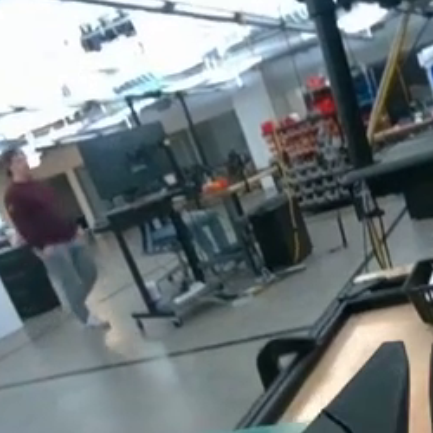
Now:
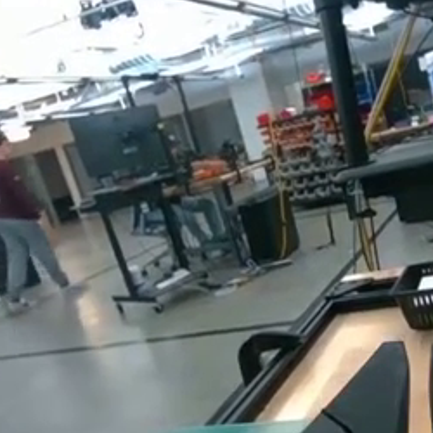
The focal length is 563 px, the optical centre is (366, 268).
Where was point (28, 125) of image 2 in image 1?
[38, 151]
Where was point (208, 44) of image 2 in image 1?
[208, 57]
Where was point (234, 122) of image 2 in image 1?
[239, 132]
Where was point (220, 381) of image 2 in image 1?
[242, 389]
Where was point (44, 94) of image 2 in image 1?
[51, 120]
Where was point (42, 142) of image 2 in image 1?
[53, 167]
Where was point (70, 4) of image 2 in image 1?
[70, 29]
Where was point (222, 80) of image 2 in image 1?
[224, 92]
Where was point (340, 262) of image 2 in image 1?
[353, 263]
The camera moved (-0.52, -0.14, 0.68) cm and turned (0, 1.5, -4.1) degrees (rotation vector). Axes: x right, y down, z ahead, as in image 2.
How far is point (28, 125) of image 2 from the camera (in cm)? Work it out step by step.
In image 1: (38, 151)
Lens distortion: too large to triangulate
Depth ≈ 500.1 cm
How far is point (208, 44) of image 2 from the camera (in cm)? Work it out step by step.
In image 1: (208, 57)
Lens distortion: small
Without the rotation = (208, 57) rotated by (0, -1.5, 4.1) degrees = (208, 44)
Parallax in x = 208 - 208 = 0 px, too small to triangulate
Depth ≈ 496.9 cm
